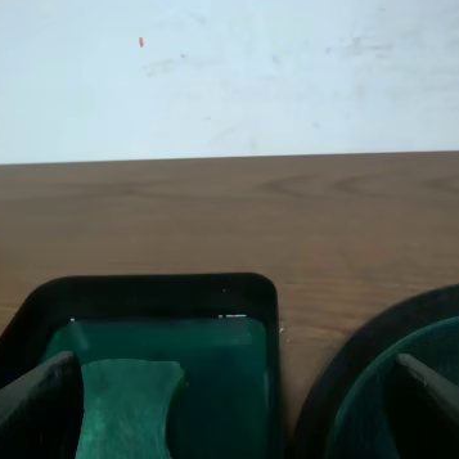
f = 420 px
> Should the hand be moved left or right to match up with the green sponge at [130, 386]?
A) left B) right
A) left
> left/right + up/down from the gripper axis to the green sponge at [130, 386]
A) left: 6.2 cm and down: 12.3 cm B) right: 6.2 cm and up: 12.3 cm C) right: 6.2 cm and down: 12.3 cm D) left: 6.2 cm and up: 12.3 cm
A) left: 6.2 cm and down: 12.3 cm
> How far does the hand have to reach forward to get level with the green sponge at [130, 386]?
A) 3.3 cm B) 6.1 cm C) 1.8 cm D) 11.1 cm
D) 11.1 cm
